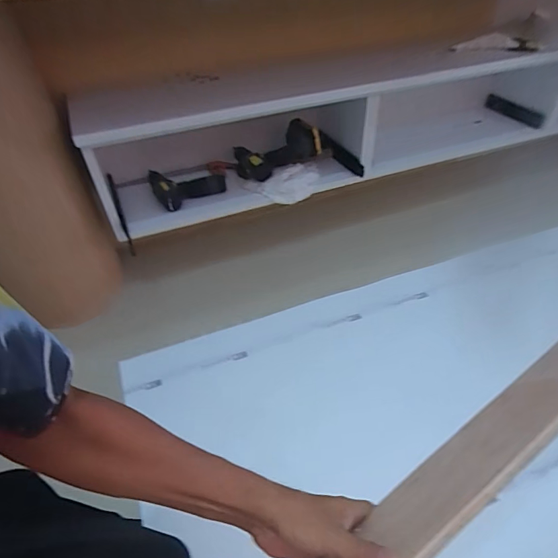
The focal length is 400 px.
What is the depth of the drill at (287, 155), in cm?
114.6
